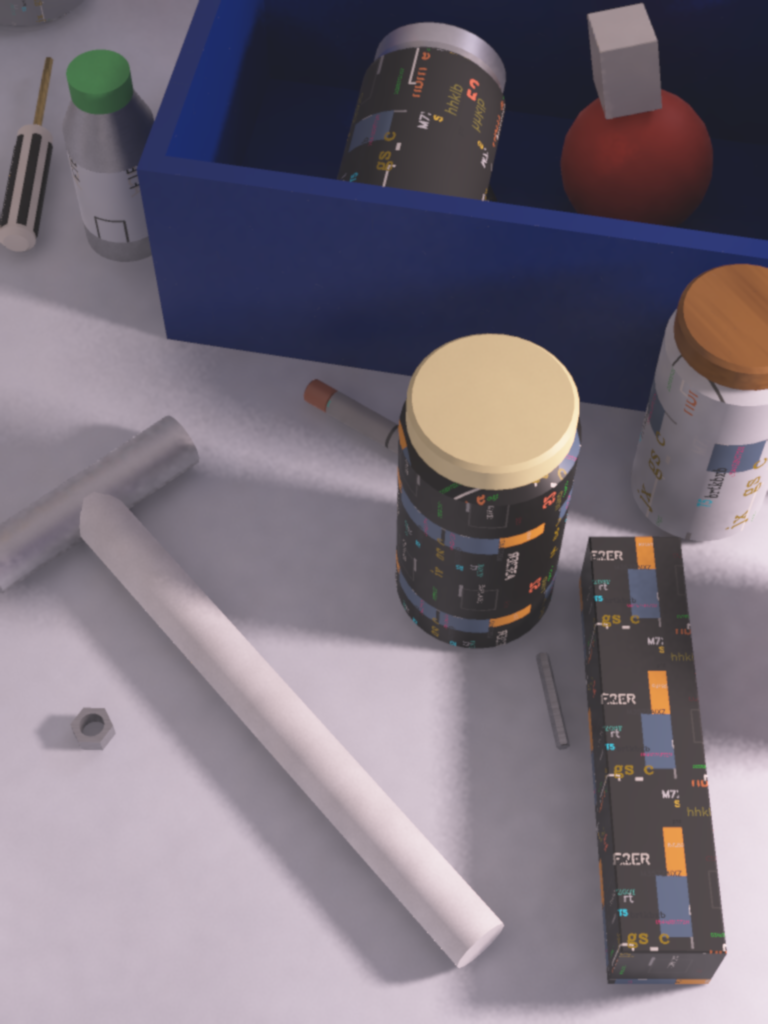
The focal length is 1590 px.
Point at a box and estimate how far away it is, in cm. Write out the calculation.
Pixel: (648, 766)
Opposite edges: (636, 537), (668, 983)
Size in the image = sqrt((668 - 636)^2 + (983 - 537)^2) = 447 px
True size: about 18.6 cm
Depth = focal length * true size / size in the image = 1590 * 18.6 / 447 = 66.2 cm
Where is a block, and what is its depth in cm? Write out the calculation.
Pixel: (625, 61)
Opposite edges: (615, 9), (636, 113)
Size in the image = sqrt((636 - 615)^2 + (113 - 9)^2) = 106 px
True size: about 5.1 cm
Depth = focal length * true size / size in the image = 1590 * 5.1 / 106 = 76.5 cm
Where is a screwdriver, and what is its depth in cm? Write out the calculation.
Pixel: (28, 177)
Opposite edges: (13, 150), (50, 157)
Size in the image = sqrt((50 - 13)^2 + (157 - 150)^2) = 38 px
True size: about 1.9 cm
Depth = focal length * true size / size in the image = 1590 * 1.9 / 38 = 79.5 cm
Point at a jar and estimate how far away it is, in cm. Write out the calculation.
Pixel: (484, 488)
Opposite edges: (397, 489), (570, 493)
Size in the image = sqrt((570 - 397)^2 + (493 - 489)^2) = 173 px
True size: about 6.9 cm
Depth = focal length * true size / size in the image = 1590 * 6.9 / 173 = 63.4 cm
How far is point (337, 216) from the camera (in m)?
0.705
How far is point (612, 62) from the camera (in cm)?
75.6
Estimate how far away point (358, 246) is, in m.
0.719
